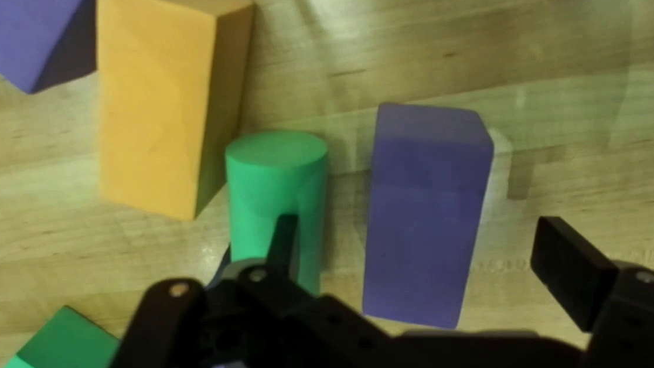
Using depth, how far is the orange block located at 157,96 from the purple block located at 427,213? 9.4cm.
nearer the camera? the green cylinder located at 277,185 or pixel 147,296 Pixel 147,296.
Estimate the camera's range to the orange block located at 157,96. 14.0cm.
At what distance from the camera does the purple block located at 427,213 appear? 13.6cm.
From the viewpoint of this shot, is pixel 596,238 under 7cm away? No.
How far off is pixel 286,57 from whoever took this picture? 16.6cm.
